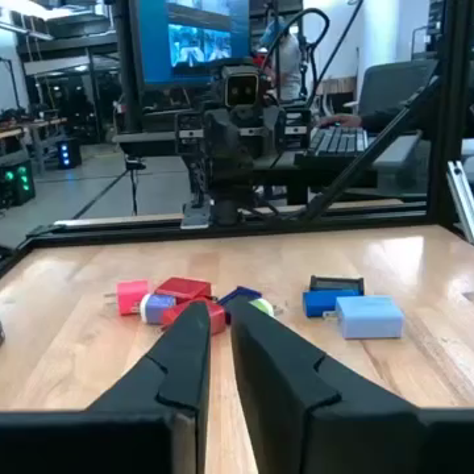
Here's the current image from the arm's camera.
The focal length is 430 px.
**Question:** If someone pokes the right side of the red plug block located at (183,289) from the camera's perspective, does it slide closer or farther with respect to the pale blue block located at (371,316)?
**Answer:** Farther.

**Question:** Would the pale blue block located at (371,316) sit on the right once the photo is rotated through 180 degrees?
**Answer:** No.

